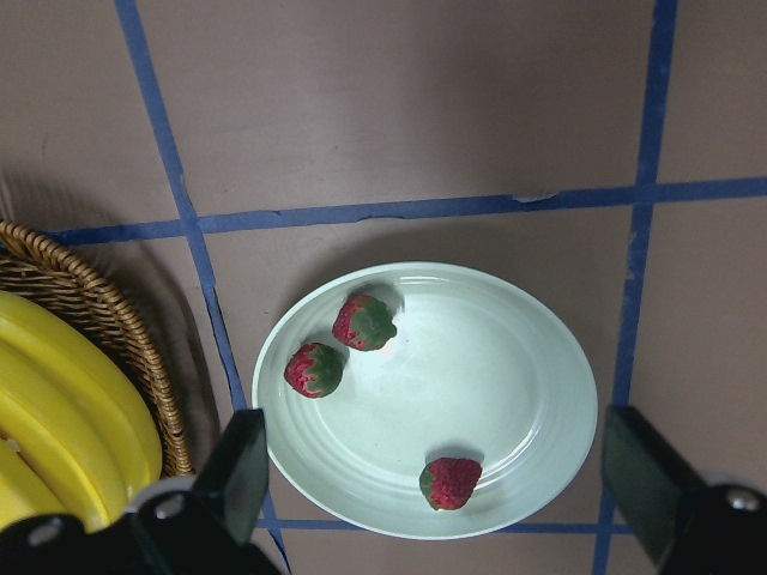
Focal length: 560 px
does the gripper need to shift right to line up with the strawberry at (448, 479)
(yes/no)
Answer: Yes
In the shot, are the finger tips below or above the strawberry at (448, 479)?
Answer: In the shot, the finger tips are above the strawberry at (448, 479).
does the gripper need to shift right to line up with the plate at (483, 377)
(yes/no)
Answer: Yes
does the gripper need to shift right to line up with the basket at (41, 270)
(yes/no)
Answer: No
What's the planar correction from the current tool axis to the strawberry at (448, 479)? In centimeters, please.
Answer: The gripper should go 1.9 centimeters to the right and 11.6 centimeters down.
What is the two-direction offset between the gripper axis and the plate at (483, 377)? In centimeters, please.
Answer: To center the plate at (483, 377) on the tool axis, the gripper moves 3.8 centimeters to the right and 4.9 centimeters down.
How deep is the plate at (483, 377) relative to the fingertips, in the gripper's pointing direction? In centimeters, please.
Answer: Estimated 16.2 centimeters.
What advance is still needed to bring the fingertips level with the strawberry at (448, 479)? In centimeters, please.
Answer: 16.4 centimeters ahead.
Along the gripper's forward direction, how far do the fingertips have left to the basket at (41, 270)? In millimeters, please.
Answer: About 162 millimeters, forward only.
